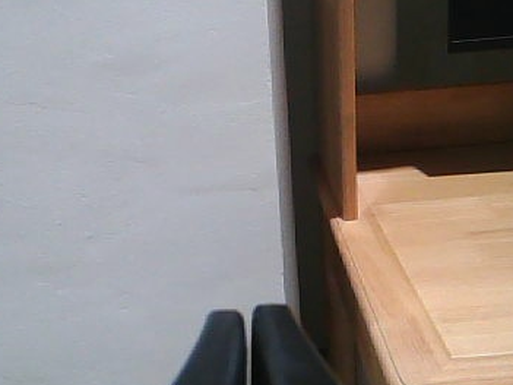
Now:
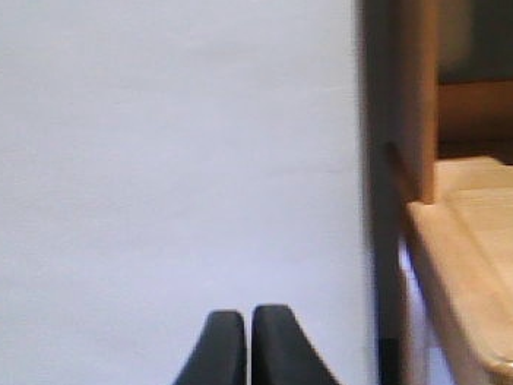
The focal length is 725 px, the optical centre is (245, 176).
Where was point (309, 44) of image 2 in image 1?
[221, 56]
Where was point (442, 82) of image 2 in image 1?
[362, 93]
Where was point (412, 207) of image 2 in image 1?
[335, 223]
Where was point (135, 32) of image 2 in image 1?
[34, 45]
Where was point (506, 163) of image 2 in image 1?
[429, 174]
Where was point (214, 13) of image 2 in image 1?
[119, 25]
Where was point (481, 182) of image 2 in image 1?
[404, 194]
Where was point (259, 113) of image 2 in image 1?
[172, 129]
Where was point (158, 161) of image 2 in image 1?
[65, 182]
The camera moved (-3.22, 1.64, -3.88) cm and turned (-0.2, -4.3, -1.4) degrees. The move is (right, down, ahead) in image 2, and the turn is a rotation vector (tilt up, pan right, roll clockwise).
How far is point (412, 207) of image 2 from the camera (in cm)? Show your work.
Match in image 1: (335, 223)
Lens distortion: small
With the camera's turn undone = (335, 223) rotated by (0.2, 4.3, 1.4) degrees = (390, 224)
Disparity in x = 390 − 412 = -22 px
Pixels from centre = 390 − 245 = 145 px
Depth = (focal length × move right − pixels from centre × move ahead) / disparity = (725 × (-3.22) − 145 × (-3.88)) / (-22) = (-2334.5 − (-562.6)) / (-22) = -1771.9 / (-22) = 80.5 cm
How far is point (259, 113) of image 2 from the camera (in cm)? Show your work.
Match in image 1: (172, 129)
Lens distortion: small
With the camera's turn undone = (172, 129) rotated by (0.2, 4.3, 1.4) degrees = (228, 126)
Disparity in x = 228 − 259 = -31 px
Pixels from centre = 228 − 245 = -17 px
Depth = (focal length × move right − pixels from centre × move ahead) / disparity = (725 × (-3.22) − (-17) × (-3.88)) / (-31) = (-2334.5 − 65.96) / (-31) = -2400.46 / (-31) = 77.4 cm
